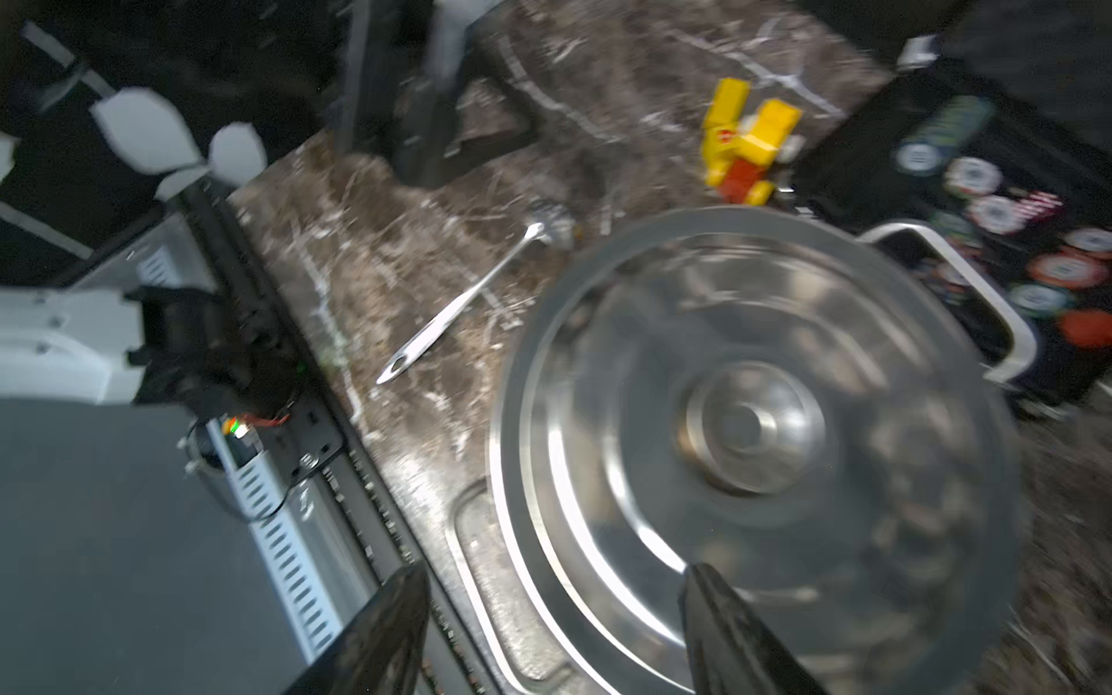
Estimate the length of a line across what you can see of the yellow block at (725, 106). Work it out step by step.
Actual span ≈ 5.9 cm
Opposite edges: (718, 127), (735, 79)
Span in the image = √((735 - 718)² + (127 - 79)²) = 51 px
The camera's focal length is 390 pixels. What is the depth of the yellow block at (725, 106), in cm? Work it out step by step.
Depth = focal length · actual span / span in the image = 390 · 5.9 / 51 = 45.1 cm
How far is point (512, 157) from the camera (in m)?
0.47
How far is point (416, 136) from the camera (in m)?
0.17
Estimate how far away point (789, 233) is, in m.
0.23
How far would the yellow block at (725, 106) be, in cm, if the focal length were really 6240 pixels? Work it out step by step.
Depth = focal length · actual span / span in the image = 6240 · 5.9 / 51 = 721.9 cm
